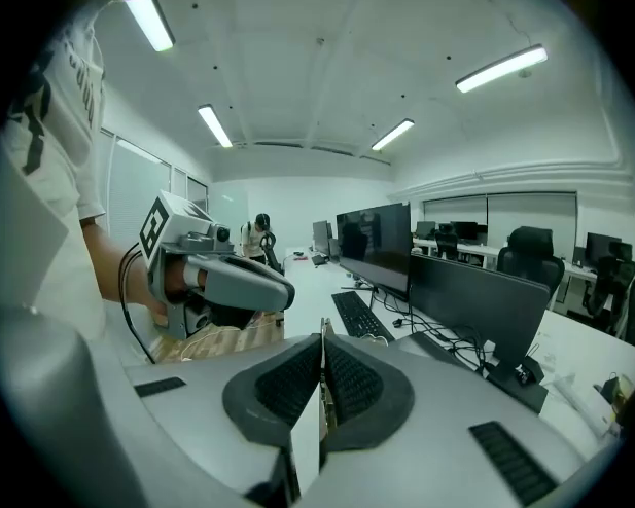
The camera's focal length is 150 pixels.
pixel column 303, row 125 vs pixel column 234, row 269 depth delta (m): 2.88
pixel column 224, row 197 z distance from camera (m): 3.35
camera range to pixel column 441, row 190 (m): 2.92
